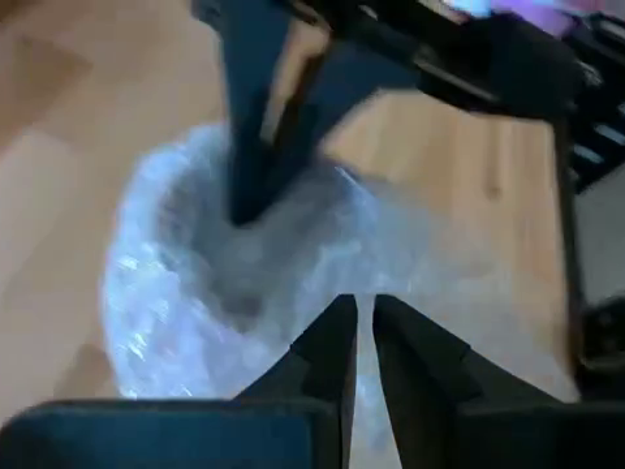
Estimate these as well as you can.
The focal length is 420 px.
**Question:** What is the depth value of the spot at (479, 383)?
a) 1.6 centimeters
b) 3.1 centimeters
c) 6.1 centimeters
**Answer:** c)

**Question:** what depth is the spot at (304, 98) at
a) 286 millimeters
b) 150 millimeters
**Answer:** b)

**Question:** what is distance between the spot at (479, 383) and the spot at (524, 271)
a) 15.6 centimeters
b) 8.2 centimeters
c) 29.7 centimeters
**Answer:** c)

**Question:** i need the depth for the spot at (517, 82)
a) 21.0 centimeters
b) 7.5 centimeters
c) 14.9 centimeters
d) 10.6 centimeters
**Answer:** c)

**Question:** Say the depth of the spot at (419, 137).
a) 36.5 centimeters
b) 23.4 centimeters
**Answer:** a)

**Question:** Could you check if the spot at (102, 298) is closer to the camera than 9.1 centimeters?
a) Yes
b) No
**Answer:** b)

